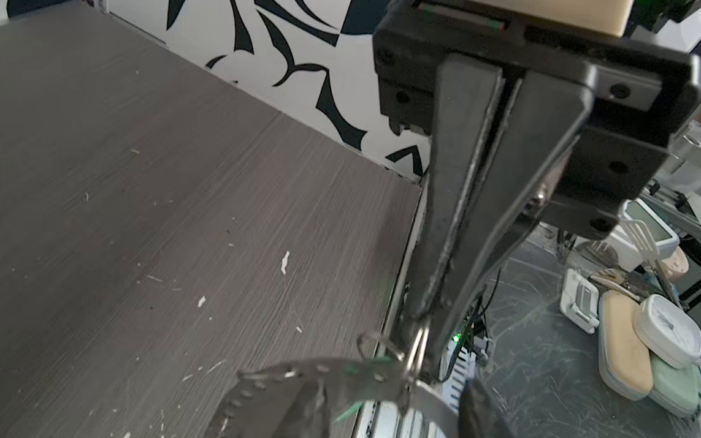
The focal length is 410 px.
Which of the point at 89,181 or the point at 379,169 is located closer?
the point at 89,181

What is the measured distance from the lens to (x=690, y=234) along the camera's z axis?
113.8 centimetres

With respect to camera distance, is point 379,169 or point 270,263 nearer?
point 270,263

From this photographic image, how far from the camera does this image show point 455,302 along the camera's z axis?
10.5cm

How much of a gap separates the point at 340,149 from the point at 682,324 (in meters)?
0.63

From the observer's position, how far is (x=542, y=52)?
0.374 feet

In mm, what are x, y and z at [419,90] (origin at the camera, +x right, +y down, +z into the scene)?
(26, -45, 146)

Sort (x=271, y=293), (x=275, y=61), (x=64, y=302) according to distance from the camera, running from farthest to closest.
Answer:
(x=275, y=61)
(x=271, y=293)
(x=64, y=302)

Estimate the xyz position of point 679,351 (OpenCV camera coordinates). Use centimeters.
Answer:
(49.9, 18.6, 59.9)

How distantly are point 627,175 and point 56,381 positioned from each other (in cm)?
47.4

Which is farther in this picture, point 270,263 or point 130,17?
point 130,17

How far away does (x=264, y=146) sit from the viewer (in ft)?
2.28

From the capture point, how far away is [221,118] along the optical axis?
0.70 metres

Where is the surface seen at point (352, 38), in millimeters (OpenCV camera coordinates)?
(7, -305, 712)

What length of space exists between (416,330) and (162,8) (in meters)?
0.89

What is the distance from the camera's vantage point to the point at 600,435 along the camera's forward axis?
555 millimetres

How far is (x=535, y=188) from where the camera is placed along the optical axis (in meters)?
0.11

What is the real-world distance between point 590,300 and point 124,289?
693 millimetres

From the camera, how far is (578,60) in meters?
0.11

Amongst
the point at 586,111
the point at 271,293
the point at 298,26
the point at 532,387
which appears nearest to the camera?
the point at 586,111

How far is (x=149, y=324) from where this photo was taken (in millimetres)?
466

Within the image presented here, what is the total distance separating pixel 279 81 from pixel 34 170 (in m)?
0.42

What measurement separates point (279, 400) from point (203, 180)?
1.760 ft
